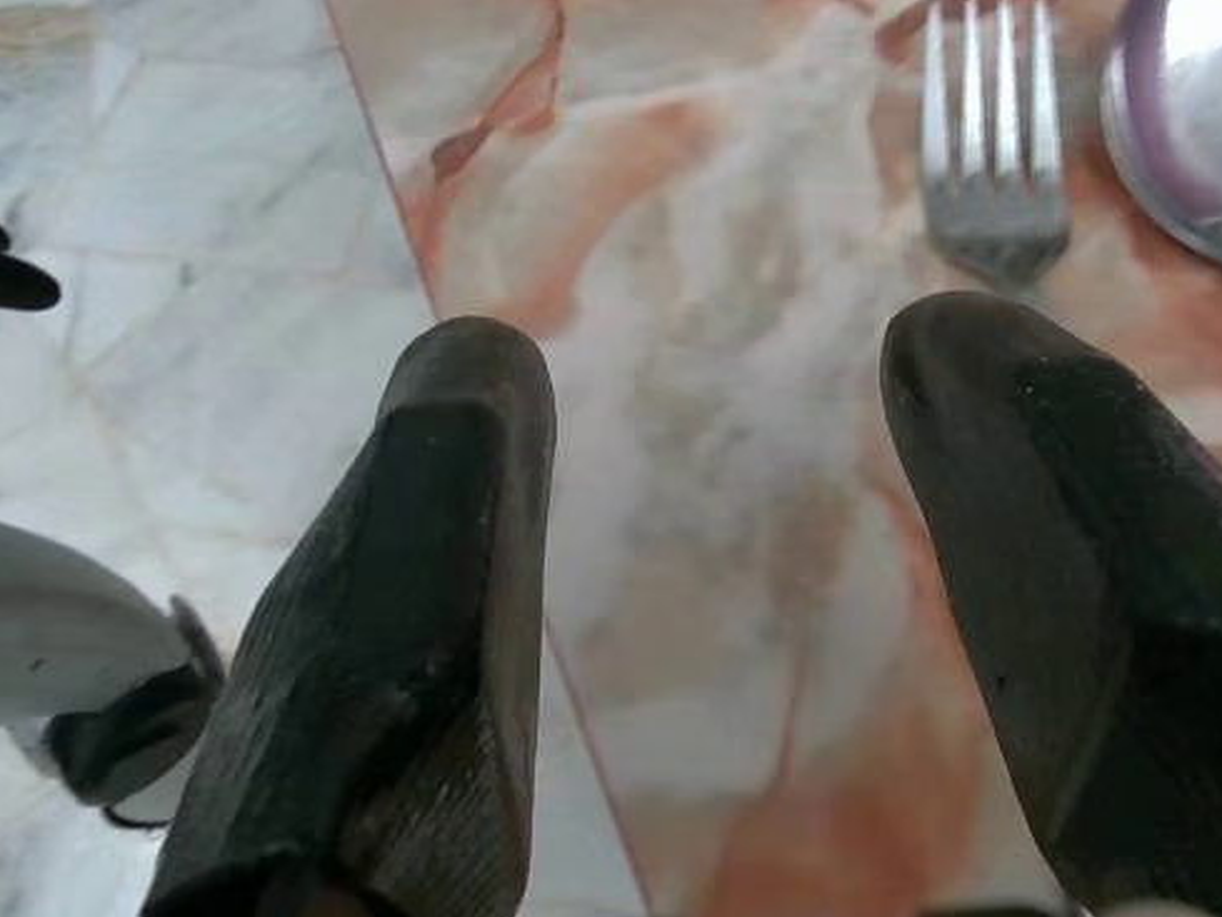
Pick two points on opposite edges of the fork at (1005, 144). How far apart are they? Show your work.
Actual span: about 2.4 cm
Opposite edges: (922, 152), (1061, 139)
Span in the image = sqrt((1061 - 922)^2 + (152 - 139)^2) = 140 px
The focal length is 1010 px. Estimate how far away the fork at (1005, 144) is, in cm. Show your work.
Distance from the camera = focal length * actual span / span in the image = 1010 * 2.4 / 140 = 17.3 cm
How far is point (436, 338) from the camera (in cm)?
9.8
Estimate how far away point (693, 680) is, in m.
0.141
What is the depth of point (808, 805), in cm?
13.1
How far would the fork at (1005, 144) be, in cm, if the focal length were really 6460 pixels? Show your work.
Distance from the camera = focal length * actual span / span in the image = 6460 * 2.4 / 140 = 110.7 cm
